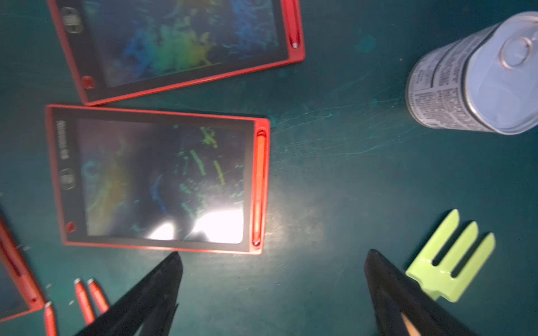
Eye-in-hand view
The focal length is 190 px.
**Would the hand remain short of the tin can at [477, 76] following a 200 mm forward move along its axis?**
No.

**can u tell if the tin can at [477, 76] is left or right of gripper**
Right.

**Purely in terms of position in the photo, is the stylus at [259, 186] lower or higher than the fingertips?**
Higher.

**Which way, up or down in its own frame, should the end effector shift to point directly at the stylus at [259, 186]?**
Down.

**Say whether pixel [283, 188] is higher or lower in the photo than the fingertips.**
Higher.

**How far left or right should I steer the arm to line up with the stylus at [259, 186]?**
12 mm left.

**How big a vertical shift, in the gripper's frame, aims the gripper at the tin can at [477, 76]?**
76 mm up.

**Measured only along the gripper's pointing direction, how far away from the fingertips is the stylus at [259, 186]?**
110 mm.

